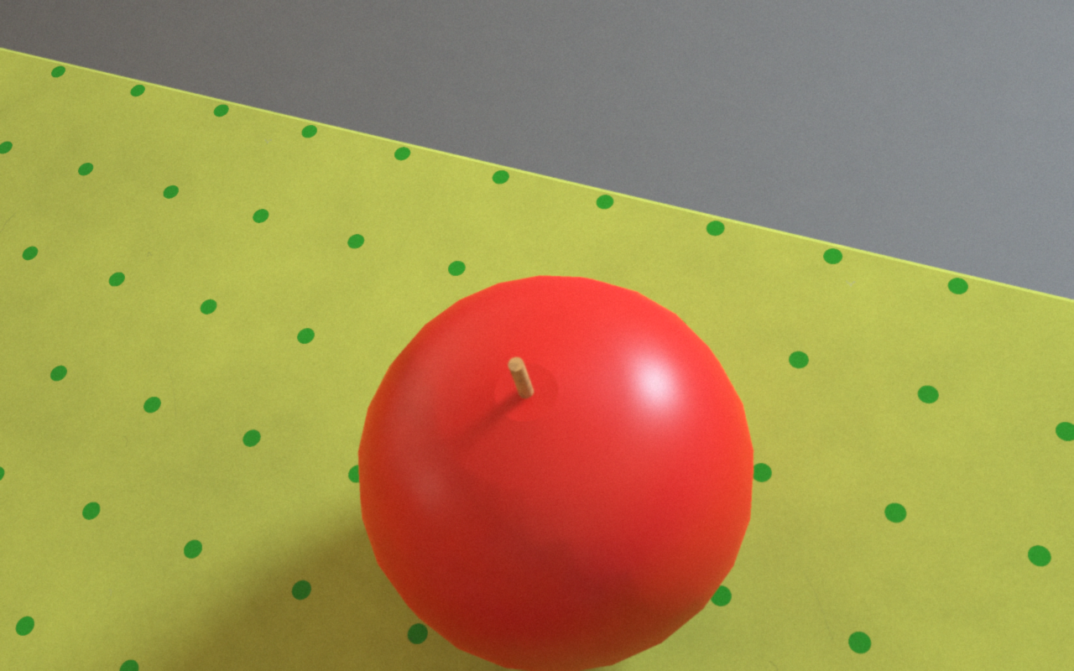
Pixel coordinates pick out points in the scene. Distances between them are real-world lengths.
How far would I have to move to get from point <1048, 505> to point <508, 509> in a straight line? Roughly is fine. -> 12 centimeters
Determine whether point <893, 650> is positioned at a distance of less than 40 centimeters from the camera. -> Yep
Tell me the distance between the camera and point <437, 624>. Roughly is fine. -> 21 centimeters
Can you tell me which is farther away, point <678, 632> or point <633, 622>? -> Point <678, 632>
